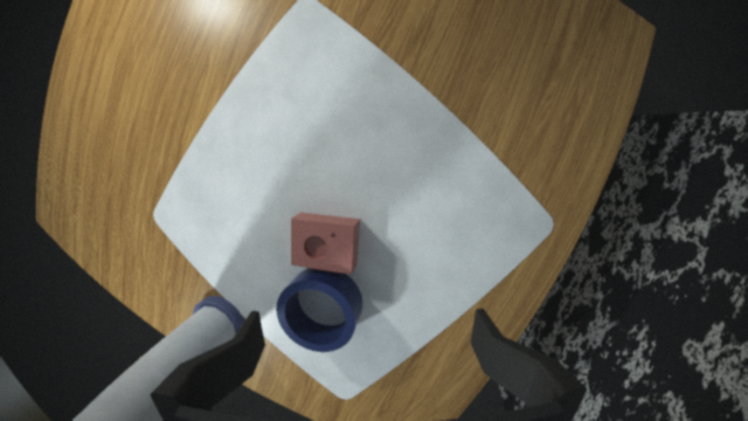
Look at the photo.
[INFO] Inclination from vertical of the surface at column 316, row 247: 89 deg
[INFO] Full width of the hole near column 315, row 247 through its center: 29 millimeters
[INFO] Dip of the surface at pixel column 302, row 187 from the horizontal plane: 0 deg
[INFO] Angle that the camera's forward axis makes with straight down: 15 deg
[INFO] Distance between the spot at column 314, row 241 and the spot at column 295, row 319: 110 millimeters
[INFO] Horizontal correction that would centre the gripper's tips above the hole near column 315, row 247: 100 millimeters
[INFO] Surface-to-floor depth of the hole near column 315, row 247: 9 millimeters
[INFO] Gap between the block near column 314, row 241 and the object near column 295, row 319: 7 millimeters
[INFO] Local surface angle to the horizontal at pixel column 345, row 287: 90 deg
